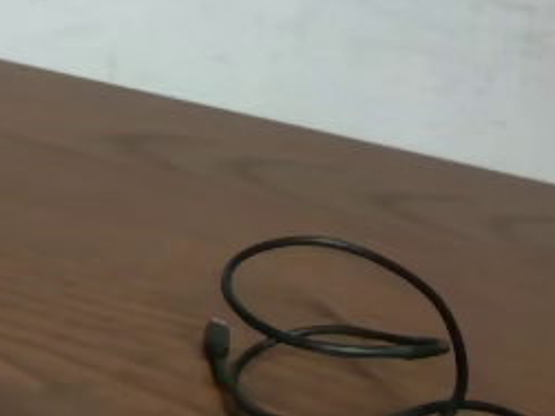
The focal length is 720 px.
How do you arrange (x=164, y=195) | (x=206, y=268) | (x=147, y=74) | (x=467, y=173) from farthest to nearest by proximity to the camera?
(x=467, y=173)
(x=147, y=74)
(x=164, y=195)
(x=206, y=268)

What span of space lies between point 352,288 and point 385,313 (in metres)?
0.03

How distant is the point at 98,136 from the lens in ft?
1.72

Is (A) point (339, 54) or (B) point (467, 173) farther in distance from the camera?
(B) point (467, 173)

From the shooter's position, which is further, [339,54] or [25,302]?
[339,54]

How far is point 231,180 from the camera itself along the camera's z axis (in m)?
0.52

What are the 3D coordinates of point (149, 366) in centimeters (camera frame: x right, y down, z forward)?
(-6.3, 7.6, 34.2)

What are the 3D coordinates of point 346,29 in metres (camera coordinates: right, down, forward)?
(0.053, -0.144, 0.596)

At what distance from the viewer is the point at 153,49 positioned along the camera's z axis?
0.59m

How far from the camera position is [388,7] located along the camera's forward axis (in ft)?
1.93

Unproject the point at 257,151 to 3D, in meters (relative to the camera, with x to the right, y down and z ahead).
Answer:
(-0.018, -0.044, 0.573)

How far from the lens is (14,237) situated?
15.50 inches

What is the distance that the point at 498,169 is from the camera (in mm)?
670

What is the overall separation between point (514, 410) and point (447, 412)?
0.08 metres

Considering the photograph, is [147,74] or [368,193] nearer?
[368,193]

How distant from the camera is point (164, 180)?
494 mm

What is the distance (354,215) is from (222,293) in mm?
171

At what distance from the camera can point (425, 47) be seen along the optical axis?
0.61 meters

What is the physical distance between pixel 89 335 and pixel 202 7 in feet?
1.06

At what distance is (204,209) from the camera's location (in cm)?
47.7

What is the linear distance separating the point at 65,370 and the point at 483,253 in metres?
0.32

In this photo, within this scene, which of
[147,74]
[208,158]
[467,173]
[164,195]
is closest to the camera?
[164,195]

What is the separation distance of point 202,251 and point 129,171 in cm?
9.5
